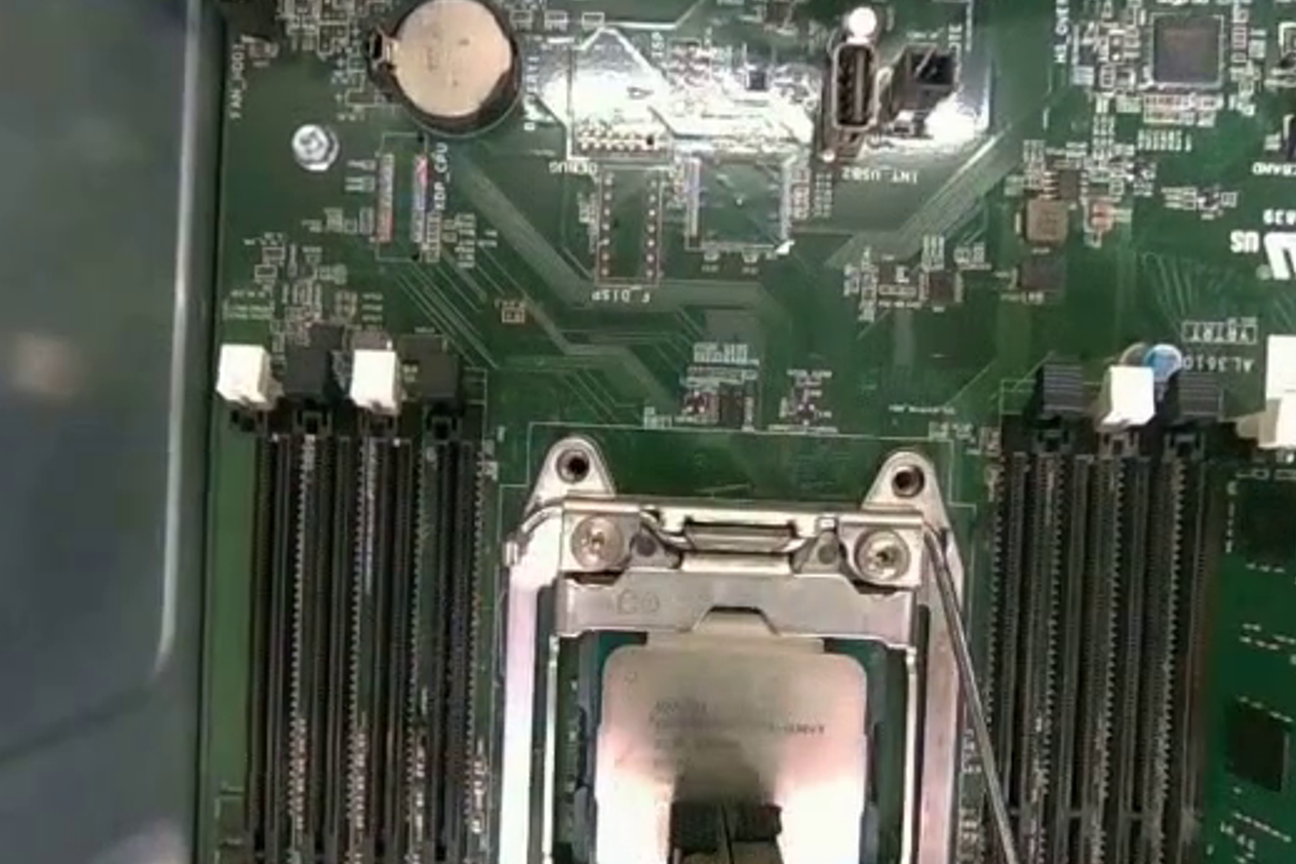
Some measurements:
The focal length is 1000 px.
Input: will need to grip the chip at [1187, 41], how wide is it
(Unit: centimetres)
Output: approximately 1.1 centimeters
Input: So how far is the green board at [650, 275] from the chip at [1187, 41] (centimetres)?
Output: approximately 9.8 centimeters
